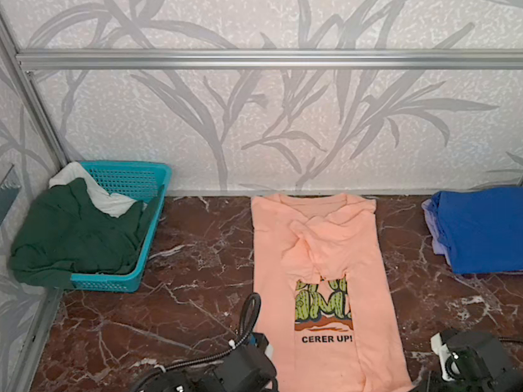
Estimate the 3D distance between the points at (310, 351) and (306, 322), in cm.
6.9
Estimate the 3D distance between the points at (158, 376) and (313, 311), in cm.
47.9
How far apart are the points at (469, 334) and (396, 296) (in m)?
0.38
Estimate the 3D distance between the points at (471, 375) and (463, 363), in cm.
2.0
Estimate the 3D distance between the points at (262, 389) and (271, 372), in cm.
9.8
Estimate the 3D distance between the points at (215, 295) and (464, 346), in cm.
57.7
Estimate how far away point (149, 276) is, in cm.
107.9
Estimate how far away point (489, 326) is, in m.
1.00
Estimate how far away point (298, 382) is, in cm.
90.1
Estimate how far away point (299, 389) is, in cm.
89.6
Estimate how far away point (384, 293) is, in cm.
104.3
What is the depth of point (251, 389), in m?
0.61
